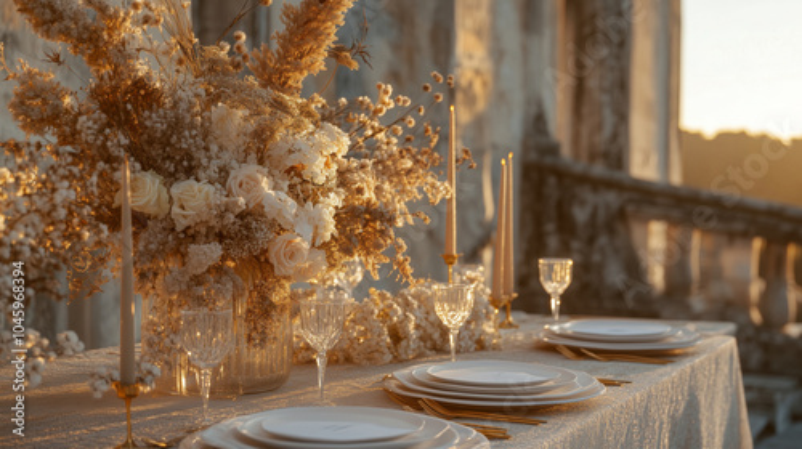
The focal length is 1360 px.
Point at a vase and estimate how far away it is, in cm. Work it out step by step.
Position in the image: (239, 363)
Edges: (141, 345), (291, 347)
Apparent size = √((291 − 141)² + (347 − 345)²) = 150 px
Physical size ≈ 20.6 cm
Depth = focal length × physical size / apparent size = 1360 × 20.6 / 150 = 186.8 cm
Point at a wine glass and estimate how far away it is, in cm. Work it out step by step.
Position in the image: (323, 324)
Edges: (321, 401), (328, 287)
Apparent size = √((328 − 321)² + (401 − 287)²) = 114 px
Physical size ≈ 15.1 cm
Depth = focal length × physical size / apparent size = 1360 × 15.1 / 114 = 180.1 cm
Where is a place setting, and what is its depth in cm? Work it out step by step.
Position in the image: (483, 377)
Edges: (387, 376), (602, 393)
Apparent size = √((602 − 387)² + (393 − 376)²) = 216 px
Physical size ≈ 28.9 cm
Depth = focal length × physical size / apparent size = 1360 × 28.9 / 216 = 182.0 cm
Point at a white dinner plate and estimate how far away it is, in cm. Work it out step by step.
Position in the image: (578, 396)
Edges: (387, 388), (605, 390)
Apparent size = √((605 − 387)² + (390 − 388)²) = 218 px
Physical size ≈ 29.5 cm
Depth = focal length × physical size / apparent size = 1360 × 29.5 / 218 = 184.0 cm
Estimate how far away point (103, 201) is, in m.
1.83
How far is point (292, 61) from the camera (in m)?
1.94
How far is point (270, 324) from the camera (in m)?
1.87
